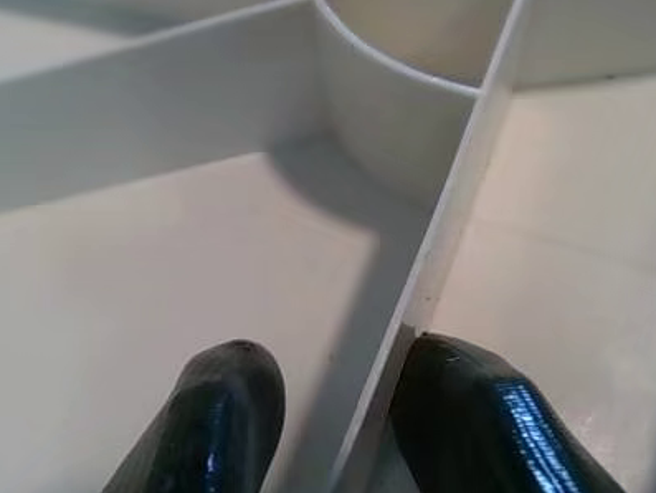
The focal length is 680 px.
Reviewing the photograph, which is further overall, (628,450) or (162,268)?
(162,268)

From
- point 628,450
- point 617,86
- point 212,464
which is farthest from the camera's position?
point 617,86

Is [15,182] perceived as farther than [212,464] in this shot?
Yes

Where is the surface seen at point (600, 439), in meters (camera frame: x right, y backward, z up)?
(0.041, -0.103, -0.029)

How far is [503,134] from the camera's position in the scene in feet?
0.43

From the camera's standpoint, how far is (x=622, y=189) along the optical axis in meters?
0.12

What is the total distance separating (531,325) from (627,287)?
0.02 meters

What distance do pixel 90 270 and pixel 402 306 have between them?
0.08m

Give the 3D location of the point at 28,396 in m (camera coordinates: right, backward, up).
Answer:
(-0.060, -0.130, -0.030)

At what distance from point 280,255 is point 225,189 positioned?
2.1 cm

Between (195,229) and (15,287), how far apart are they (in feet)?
0.14

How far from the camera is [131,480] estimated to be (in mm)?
66

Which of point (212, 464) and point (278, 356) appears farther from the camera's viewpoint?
point (278, 356)

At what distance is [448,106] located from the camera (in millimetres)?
114

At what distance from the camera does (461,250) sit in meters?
0.12

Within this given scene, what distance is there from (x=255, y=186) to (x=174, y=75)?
0.03 metres

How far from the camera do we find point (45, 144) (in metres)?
0.14

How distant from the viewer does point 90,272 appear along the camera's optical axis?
0.14 m

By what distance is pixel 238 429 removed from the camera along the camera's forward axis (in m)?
0.07

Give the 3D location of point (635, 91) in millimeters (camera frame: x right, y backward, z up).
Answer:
(58, -134, 29)

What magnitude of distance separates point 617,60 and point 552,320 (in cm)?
5.5

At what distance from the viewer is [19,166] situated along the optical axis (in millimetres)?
145

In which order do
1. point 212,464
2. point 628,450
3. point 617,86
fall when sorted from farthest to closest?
1. point 617,86
2. point 628,450
3. point 212,464
